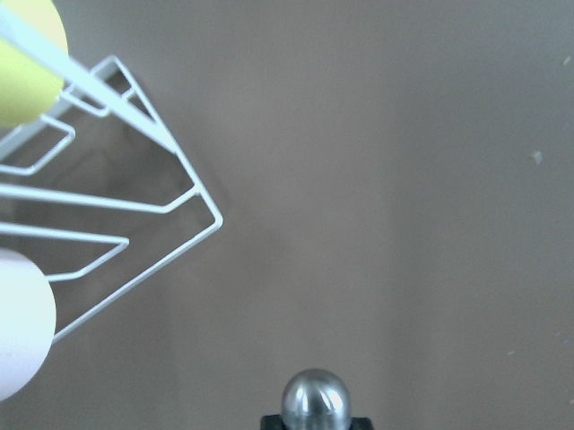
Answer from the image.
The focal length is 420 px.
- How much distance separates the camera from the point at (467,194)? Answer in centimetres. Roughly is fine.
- 27 centimetres
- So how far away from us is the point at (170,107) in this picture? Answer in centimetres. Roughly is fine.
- 29 centimetres
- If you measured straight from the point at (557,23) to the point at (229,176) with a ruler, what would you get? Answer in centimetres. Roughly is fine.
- 24 centimetres
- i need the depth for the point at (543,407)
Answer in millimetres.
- 265 millimetres
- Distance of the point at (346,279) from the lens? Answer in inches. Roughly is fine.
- 11 inches
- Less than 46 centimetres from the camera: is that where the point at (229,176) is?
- Yes
